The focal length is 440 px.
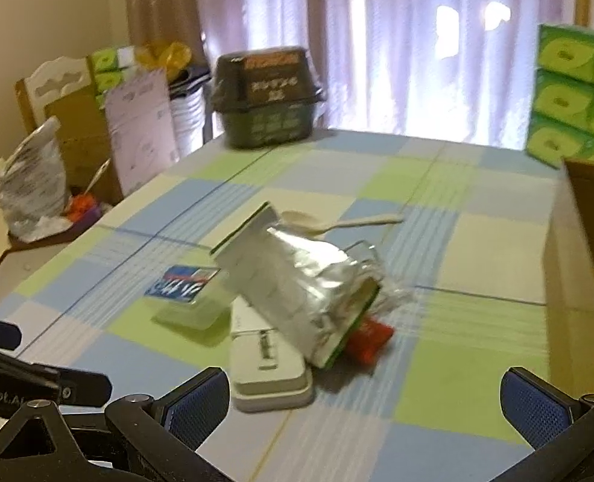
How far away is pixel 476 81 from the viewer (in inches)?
58.70

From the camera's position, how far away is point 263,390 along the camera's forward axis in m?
0.326

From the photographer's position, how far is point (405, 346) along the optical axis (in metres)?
0.381

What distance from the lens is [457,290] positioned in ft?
1.440

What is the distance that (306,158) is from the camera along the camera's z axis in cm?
77.5

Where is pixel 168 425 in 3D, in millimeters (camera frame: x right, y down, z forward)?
(-29, 39, 90)

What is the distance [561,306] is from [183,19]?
1.949 meters

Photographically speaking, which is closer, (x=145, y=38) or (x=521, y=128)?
(x=521, y=128)

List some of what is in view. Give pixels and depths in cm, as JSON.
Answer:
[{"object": "white plastic spoon", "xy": [336, 224], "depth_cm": 57.3}, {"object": "crumpled silver foil bag", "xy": [303, 286], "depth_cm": 35.7}, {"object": "lid", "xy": [265, 100], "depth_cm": 77.5}, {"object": "blue label", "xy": [187, 296], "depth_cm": 39.5}, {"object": "white power adapter", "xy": [268, 364], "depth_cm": 33.6}, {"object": "small red packet", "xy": [371, 336], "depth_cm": 36.8}]

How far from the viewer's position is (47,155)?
118.7 centimetres

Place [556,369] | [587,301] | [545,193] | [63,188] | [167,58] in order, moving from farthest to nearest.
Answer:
[167,58] → [63,188] → [545,193] → [556,369] → [587,301]

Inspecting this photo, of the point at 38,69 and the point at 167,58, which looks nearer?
the point at 38,69

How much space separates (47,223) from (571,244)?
4.060ft

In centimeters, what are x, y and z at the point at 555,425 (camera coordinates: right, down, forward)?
(6.1, 4.5, 8.9)

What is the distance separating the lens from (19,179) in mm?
1146

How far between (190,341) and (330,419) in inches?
6.25

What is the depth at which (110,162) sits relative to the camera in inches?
51.82

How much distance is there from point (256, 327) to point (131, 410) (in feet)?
0.990
